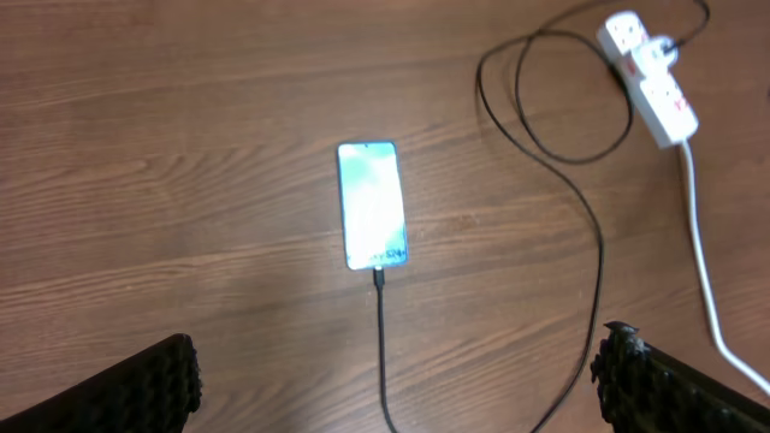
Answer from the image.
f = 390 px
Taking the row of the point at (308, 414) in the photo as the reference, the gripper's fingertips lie above it.
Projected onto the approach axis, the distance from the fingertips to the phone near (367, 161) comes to 40.3 centimetres.
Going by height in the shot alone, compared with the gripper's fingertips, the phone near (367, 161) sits higher.
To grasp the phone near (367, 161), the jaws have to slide left.
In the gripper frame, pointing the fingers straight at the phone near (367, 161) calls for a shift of 2.3 centimetres left and 8.2 centimetres down.
